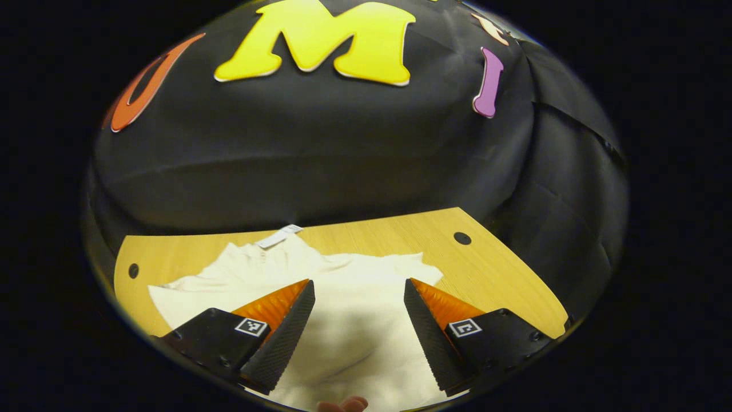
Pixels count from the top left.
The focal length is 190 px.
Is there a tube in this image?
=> no
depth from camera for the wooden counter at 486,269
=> 12.6 in
